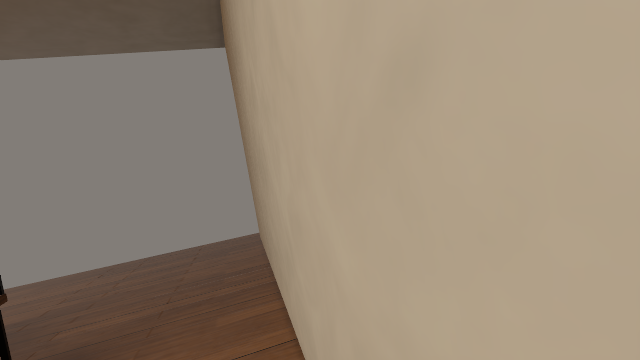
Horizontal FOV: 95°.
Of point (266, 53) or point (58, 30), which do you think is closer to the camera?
point (266, 53)

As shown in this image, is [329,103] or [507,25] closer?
[507,25]

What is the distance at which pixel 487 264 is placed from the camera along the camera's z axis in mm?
193

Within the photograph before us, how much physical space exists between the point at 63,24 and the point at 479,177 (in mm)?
4576

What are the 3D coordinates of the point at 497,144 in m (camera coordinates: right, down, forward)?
(0.103, -0.021, 0.170)

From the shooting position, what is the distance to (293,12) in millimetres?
528

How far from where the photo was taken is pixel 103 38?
3643 millimetres

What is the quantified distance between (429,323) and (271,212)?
5.003 feet

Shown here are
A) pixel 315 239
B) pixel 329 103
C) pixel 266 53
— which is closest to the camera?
pixel 329 103

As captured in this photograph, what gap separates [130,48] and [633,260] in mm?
5073

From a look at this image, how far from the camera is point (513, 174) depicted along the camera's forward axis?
16.3 centimetres

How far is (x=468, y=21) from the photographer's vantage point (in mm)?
174

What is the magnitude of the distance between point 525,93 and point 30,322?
3797mm

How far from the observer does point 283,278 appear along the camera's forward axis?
5.797 ft

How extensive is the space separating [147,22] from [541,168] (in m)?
4.382

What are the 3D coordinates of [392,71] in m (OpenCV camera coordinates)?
(0.064, -0.096, 0.259)

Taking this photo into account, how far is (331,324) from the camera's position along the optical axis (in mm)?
692

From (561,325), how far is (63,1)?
13.895 feet

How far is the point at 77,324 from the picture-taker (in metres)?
2.325

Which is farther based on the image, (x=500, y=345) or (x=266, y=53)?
(x=266, y=53)

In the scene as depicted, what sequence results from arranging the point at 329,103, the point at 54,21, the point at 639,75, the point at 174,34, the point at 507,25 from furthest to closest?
the point at 174,34
the point at 54,21
the point at 329,103
the point at 507,25
the point at 639,75

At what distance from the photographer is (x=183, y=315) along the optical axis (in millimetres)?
2143

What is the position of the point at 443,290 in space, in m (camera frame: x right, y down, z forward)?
(0.103, 0.093, 0.245)
